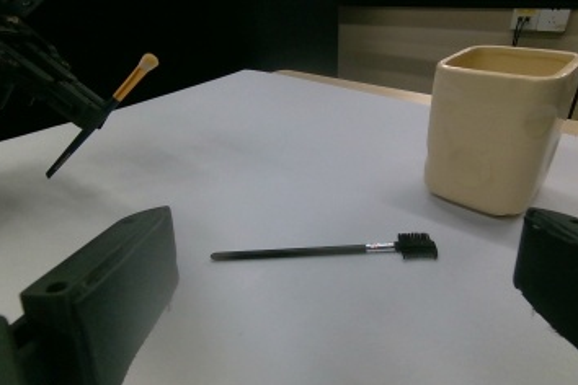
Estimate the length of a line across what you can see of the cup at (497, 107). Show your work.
Actual size: about 13.1 cm
Endpoints: (471, 207), (513, 48)
Apparent size = sqrt((513 - 471)^2 + (207 - 48)^2) = 164 px
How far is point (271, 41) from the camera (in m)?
1.246
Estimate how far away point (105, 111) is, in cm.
29.5
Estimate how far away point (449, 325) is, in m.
0.200
